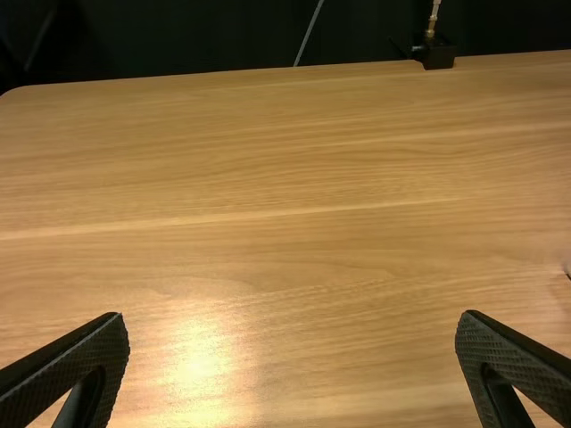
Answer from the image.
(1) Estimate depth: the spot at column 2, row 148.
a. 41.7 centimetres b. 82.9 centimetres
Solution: a.
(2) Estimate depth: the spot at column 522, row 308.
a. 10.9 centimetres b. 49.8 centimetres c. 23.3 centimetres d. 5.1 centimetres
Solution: c.
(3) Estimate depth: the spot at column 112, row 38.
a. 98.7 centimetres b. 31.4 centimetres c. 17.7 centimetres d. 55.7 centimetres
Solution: d.
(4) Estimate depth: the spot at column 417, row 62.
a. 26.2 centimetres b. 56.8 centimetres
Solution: b.
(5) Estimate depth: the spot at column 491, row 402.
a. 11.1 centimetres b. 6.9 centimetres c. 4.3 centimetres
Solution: b.
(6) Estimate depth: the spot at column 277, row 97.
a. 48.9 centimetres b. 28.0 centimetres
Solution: a.
